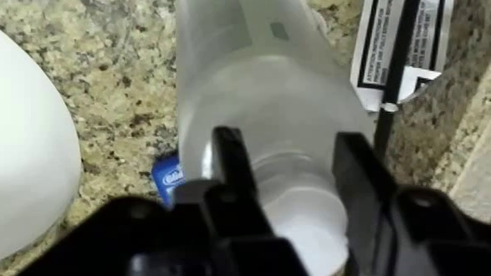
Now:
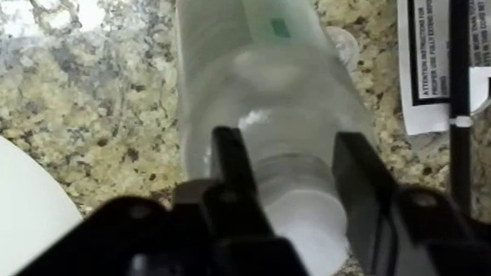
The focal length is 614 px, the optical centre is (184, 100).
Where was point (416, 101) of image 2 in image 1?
[360, 84]
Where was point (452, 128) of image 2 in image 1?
[381, 110]
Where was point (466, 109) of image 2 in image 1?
[394, 98]
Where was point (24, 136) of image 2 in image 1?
[39, 51]
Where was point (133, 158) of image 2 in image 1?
[126, 85]
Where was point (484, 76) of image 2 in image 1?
[415, 75]
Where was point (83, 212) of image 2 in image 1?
[76, 123]
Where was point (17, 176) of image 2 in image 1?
[27, 82]
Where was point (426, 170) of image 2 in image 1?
hidden
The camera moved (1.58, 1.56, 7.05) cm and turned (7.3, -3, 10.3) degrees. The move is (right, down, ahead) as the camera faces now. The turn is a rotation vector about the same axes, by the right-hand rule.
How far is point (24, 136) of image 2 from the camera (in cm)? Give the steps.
Match in image 1: (39, 51)
Lens distortion: small
With the camera's turn undone = (39, 51) rotated by (-7.3, 3, -10.3) degrees = (73, 153)
Parallax in x = 73 - 24 = 49 px
Pixels from centre = 73 - 184 = -111 px
Depth = (focal length * move right - pixels from centre * move ahead) / parallax = (614 * 1.58 - (-111) * 7.05) / 49 = (970.12 - (-782.55)) / 49 = 1752.67 / 49 = 35.8 cm
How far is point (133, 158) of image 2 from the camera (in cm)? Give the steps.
Match in image 1: (126, 85)
Lens distortion: small
With the camera's turn undone = (126, 85) rotated by (-7.3, 3, -10.3) degrees = (163, 171)
Parallax in x = 163 - 133 = 30 px
Pixels from centre = 163 - 184 = -21 px
Depth = (focal length * move right - pixels from centre * move ahead) / parallax = (614 * 1.58 - (-21) * 7.05) / 30 = (970.12 - (-148.05)) / 30 = 1118.17 / 30 = 37.3 cm
